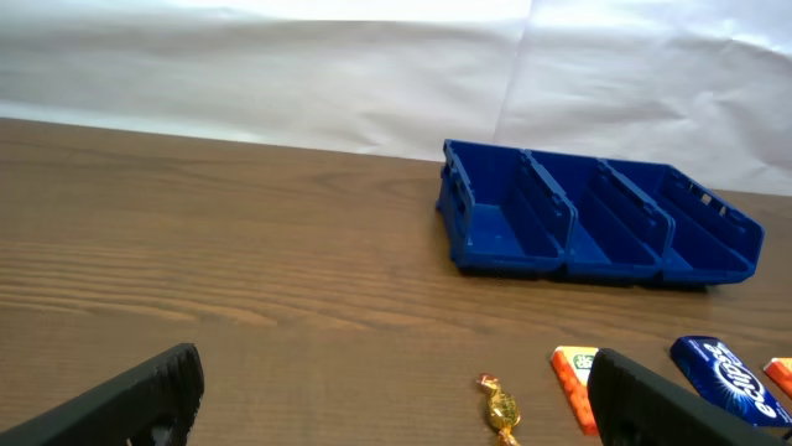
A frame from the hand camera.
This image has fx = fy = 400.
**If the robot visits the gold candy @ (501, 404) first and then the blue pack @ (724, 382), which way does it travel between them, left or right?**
Right

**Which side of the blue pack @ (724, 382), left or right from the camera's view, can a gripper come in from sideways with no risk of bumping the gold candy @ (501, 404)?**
Right

